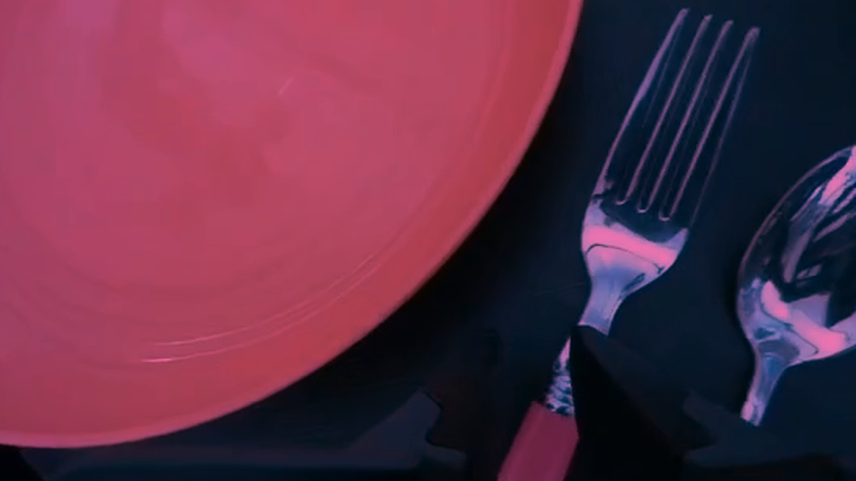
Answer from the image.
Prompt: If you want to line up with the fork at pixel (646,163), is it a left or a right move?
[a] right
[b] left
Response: a

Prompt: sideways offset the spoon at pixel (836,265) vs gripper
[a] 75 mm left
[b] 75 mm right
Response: b

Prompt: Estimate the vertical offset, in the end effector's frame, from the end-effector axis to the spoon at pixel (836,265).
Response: 11 mm up

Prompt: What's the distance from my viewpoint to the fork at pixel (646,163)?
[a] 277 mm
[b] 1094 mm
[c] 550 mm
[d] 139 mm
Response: d

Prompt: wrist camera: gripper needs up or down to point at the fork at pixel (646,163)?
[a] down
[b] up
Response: b

